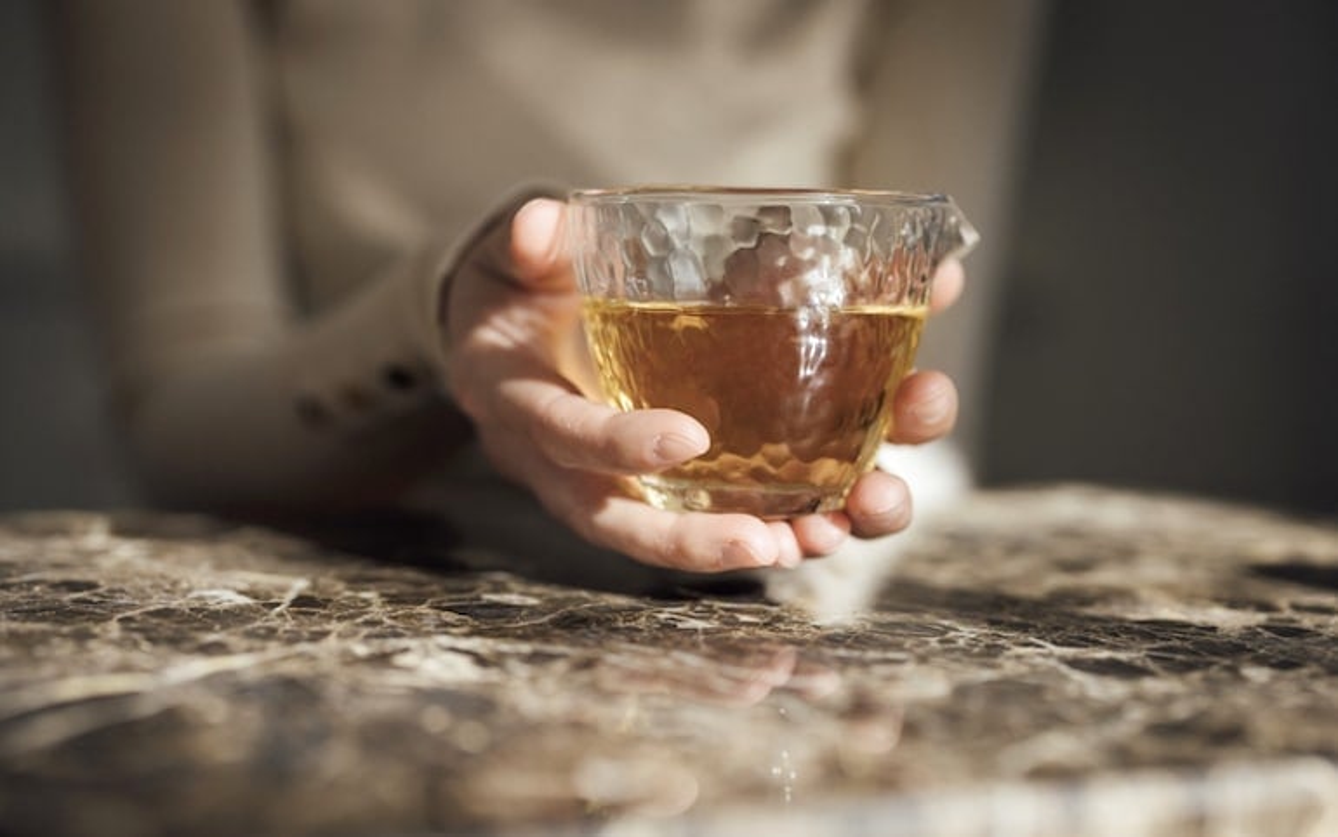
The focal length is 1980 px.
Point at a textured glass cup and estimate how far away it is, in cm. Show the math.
Position in the image: (760, 327)
Edge pixels: (582, 313), (916, 337)
Span in pixels = √((916 - 582)² + (337 - 313)²) = 335 px
True span ≈ 7.8 cm
Depth = focal length × true span / span in pixels = 1980 × 7.8 / 335 = 46.1 cm
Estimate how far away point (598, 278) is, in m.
0.48
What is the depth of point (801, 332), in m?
0.46
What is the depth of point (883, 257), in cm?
46.5
